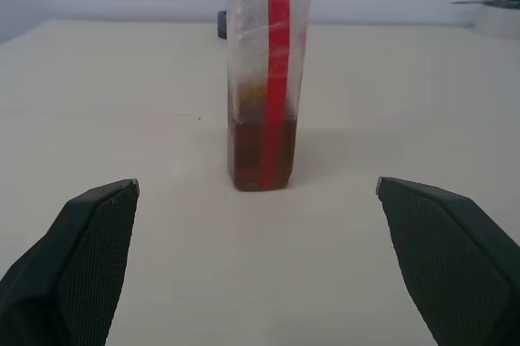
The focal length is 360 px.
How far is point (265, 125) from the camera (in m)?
0.218
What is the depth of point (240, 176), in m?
0.237
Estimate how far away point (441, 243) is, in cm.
7.3
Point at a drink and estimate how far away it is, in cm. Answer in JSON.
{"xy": [259, 150], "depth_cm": 22.7}
